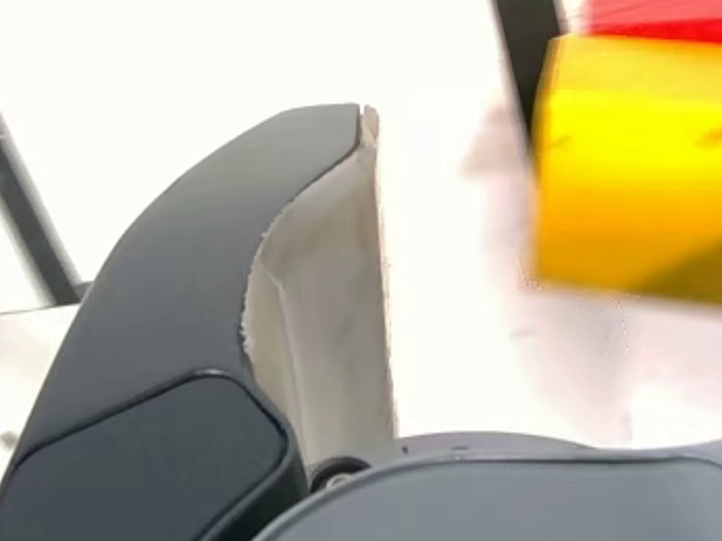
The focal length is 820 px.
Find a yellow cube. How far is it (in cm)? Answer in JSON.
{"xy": [660, 165], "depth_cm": 14.1}
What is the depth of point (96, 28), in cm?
25.0
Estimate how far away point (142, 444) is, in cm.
6.9
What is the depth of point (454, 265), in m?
0.254
